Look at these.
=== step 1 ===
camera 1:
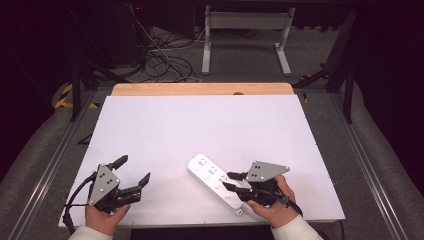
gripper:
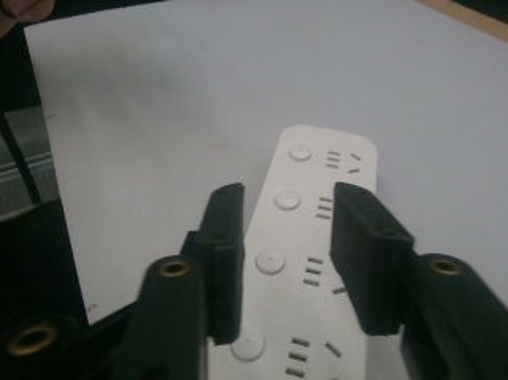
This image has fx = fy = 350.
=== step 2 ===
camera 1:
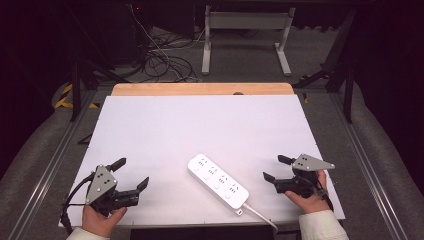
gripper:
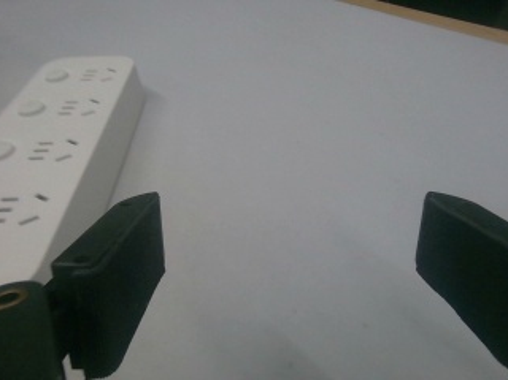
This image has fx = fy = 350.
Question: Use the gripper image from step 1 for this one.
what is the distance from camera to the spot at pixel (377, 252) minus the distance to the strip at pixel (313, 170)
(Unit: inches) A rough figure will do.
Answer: -6 inches

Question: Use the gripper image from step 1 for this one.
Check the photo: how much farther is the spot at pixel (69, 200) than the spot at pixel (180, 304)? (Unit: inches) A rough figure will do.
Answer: 7 inches

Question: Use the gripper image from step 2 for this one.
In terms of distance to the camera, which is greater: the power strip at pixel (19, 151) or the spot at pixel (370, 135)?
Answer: the spot at pixel (370, 135)

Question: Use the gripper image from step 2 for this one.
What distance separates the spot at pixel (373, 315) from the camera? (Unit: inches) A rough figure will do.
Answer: 6 inches

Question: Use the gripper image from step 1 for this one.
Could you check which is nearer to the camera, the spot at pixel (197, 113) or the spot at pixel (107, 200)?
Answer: the spot at pixel (107, 200)

